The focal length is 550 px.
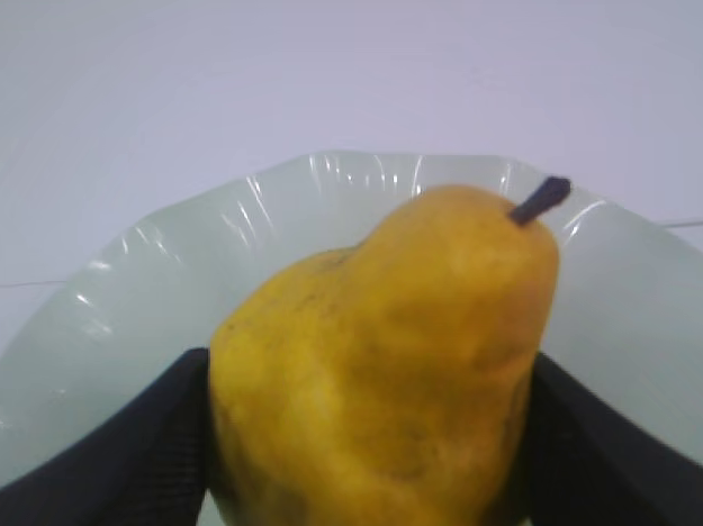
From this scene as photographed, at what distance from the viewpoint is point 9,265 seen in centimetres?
27.3

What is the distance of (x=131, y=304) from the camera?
188mm

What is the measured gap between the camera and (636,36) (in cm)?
39.2

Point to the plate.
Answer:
(163,274)

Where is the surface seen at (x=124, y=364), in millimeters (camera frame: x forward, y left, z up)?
(181, 73, -33)

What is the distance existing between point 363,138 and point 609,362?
19.8cm

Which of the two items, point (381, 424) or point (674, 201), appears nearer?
point (381, 424)

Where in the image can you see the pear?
(382, 365)

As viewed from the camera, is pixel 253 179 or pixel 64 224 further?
pixel 64 224

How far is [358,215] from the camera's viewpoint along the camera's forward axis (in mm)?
215

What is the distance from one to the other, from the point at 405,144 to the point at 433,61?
0.351 feet

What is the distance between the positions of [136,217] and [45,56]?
10.26 inches

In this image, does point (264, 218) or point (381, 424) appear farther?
point (264, 218)

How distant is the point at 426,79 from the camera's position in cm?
37.4

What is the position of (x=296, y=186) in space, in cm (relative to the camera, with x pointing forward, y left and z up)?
(21.3, 2.1, 3.0)

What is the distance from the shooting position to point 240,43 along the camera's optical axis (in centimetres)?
44.2

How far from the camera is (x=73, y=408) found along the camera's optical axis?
16.5cm

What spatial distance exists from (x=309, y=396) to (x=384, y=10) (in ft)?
1.458

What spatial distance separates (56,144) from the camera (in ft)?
1.160
